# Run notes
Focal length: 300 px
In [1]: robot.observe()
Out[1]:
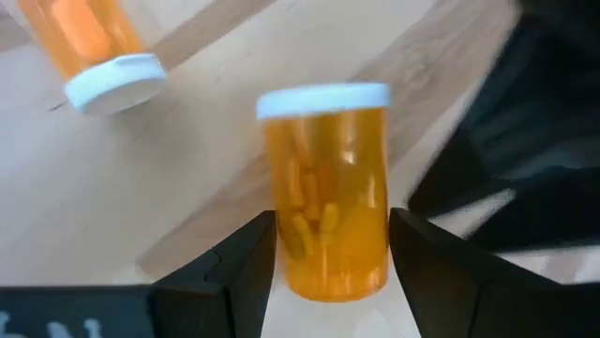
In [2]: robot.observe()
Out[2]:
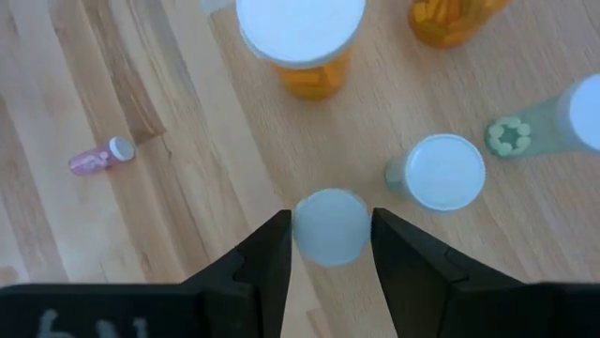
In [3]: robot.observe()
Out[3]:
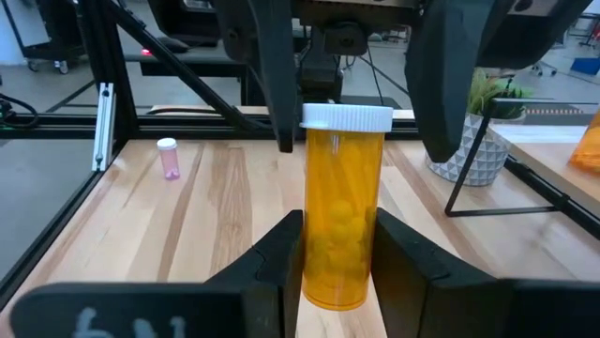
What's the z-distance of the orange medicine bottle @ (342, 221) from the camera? around 0.087 m
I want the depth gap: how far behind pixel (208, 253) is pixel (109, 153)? around 0.143 m
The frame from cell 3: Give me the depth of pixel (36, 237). around 0.361 m
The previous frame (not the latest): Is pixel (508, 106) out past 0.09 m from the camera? yes
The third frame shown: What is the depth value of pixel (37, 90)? around 2.888 m
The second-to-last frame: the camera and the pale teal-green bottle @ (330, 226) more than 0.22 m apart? no
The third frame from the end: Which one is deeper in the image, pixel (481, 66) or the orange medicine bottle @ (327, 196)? pixel (481, 66)
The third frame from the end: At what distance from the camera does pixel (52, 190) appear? around 0.090 m
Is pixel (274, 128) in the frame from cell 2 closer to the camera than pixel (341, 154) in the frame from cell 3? no
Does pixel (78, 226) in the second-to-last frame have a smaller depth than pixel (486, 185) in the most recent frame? yes
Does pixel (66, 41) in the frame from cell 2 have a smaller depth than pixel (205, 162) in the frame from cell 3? yes
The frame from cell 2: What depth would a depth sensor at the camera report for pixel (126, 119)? around 0.337 m
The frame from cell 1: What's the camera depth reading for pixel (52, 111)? around 0.090 m
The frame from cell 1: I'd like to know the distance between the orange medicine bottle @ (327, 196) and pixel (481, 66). around 0.133 m
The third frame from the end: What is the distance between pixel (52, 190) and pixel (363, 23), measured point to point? around 0.132 m
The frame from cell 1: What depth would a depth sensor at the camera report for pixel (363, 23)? around 0.136 m
